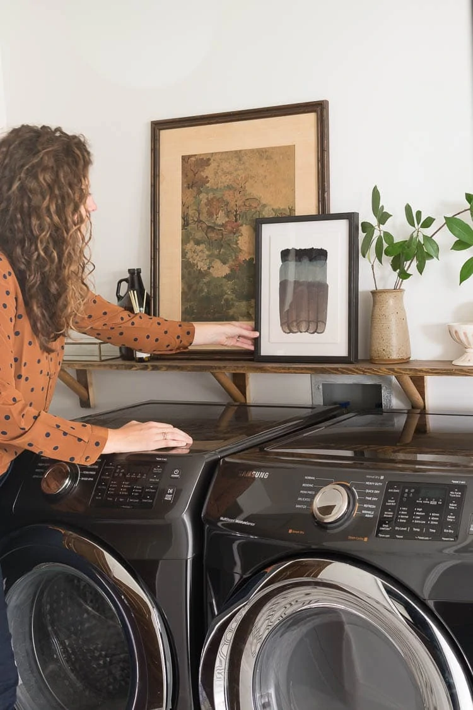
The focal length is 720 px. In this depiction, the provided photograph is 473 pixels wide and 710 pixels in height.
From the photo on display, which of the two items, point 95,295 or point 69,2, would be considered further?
point 69,2

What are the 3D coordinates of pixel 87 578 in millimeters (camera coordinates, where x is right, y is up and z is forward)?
(-324, -486, 1571)

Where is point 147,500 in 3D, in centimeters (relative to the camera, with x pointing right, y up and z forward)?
(-19, -30, 151)

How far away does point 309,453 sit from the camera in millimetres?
1480

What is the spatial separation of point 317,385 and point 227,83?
99 centimetres

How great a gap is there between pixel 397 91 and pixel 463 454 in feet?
3.72

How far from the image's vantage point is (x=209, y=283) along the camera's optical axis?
2279mm

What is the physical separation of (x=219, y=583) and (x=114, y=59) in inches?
70.7

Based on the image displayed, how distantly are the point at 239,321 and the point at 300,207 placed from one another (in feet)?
1.28

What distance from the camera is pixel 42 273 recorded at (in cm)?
158

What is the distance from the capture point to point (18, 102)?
261 centimetres

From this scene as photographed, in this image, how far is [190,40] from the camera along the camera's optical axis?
2.31m

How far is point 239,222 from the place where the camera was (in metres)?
2.23

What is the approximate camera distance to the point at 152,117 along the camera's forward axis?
239 cm

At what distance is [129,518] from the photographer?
1.51 m

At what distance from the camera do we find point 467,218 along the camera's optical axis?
1987 mm

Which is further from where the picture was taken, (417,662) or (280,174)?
(280,174)

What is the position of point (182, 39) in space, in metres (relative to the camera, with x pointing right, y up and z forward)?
(-0.17, 1.01, 2.32)

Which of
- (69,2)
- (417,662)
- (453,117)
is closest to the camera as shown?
(417,662)

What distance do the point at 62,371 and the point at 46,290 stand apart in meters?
0.85

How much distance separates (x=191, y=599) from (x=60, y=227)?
840 mm

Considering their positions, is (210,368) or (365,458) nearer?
(365,458)

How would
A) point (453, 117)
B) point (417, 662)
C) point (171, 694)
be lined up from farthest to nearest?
point (453, 117), point (171, 694), point (417, 662)
